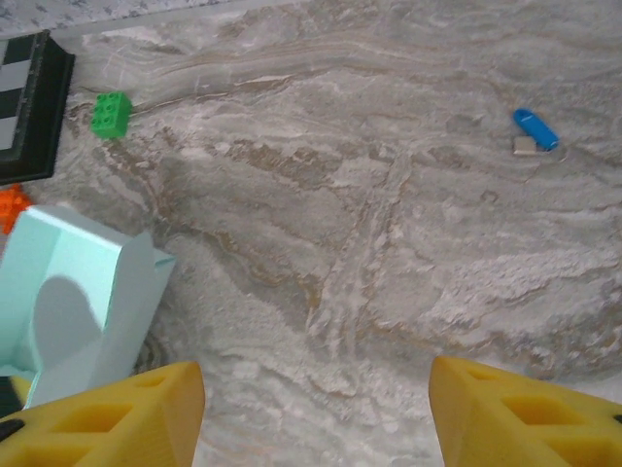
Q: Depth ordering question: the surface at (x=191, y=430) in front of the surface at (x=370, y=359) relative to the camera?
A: Yes
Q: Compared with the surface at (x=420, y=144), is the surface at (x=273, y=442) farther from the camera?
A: No
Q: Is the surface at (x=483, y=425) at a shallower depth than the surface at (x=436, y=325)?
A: Yes
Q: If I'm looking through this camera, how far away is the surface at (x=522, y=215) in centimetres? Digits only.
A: 32.3
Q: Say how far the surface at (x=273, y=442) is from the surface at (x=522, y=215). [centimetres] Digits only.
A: 28.0
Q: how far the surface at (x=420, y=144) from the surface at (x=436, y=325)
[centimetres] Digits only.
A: 16.9
